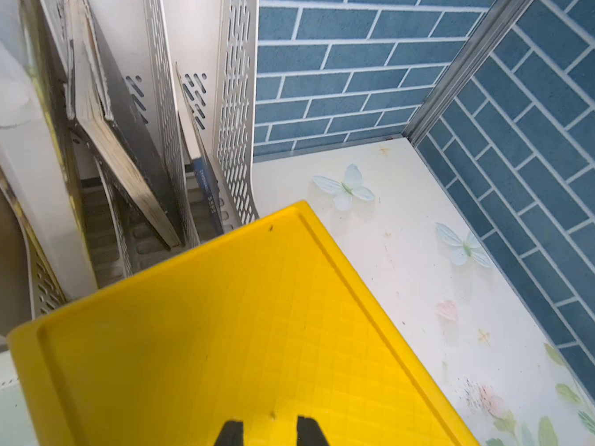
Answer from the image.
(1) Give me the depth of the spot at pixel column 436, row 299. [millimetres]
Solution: Approximately 494 mm.
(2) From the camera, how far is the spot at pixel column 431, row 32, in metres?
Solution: Approximately 0.537 m.
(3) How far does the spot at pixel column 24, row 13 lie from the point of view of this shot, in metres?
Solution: Approximately 0.163 m.
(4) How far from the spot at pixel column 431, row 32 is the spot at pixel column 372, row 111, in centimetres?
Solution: Approximately 14.0 cm.
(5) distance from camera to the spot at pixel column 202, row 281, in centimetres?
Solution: Approximately 16.4 cm.
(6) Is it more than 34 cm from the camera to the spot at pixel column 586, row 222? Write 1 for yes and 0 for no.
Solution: 1
